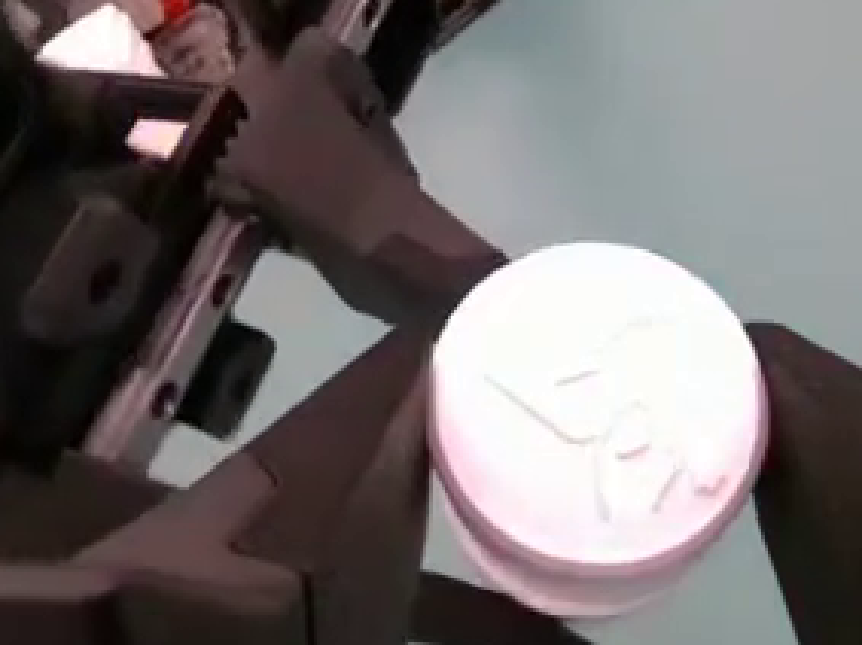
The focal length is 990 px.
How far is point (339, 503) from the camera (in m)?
0.07
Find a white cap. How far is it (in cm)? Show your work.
Location: (598, 387)
Endpoints: (598, 244), (598, 613)
Size in the image = 613 − 244 = 369 px
Actual size ≈ 3.5 cm
Depth = focal length × actual size ÷ size in the image = 990 × 3.5 ÷ 369 = 9.4 cm
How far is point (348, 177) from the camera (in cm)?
14.8
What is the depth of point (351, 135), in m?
0.15
